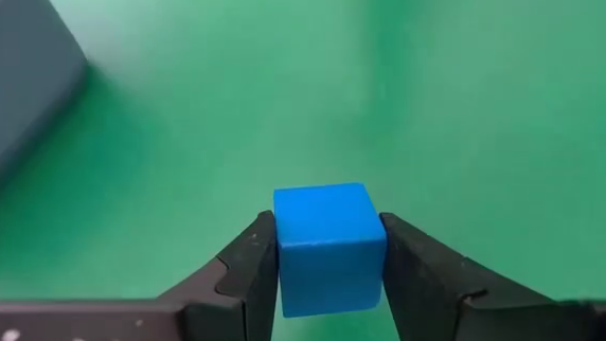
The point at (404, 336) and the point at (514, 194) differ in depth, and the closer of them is the point at (404, 336).
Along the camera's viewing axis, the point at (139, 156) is 0.209 meters out.
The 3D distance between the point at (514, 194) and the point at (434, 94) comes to 0.070 meters.
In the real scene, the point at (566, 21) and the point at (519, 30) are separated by 0.027 meters, point to point.
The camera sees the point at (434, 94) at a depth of 0.203 meters.
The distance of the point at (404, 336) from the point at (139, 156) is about 0.184 meters.
